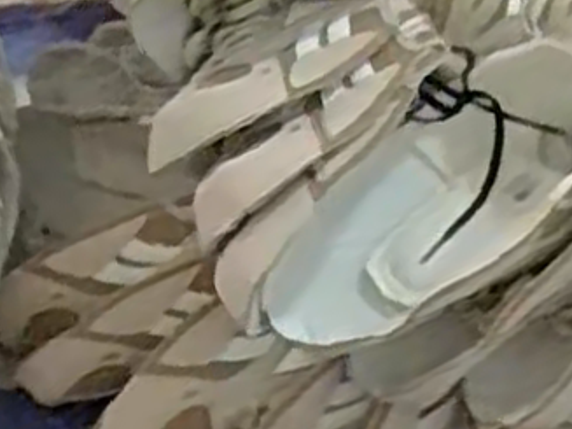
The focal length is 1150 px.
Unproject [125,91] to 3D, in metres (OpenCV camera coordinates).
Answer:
(-0.126, -0.096, 0.894)

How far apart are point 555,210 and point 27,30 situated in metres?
0.602

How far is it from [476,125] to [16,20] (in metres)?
0.507

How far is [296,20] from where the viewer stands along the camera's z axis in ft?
2.477

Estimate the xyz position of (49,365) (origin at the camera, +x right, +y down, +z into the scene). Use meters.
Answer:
(-0.162, 0.104, 0.789)

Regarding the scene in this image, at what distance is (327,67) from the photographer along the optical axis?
0.726 m

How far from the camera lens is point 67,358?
2.582ft

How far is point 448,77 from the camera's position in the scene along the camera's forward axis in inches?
30.61

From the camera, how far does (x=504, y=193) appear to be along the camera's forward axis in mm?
753

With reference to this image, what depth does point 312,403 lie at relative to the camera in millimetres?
754

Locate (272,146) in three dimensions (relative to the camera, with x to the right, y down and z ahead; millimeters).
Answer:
(-9, -40, 684)

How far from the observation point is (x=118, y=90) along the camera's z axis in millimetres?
896

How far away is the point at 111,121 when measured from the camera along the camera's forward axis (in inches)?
35.76

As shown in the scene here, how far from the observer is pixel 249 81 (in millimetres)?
694

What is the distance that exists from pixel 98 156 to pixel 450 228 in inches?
12.08
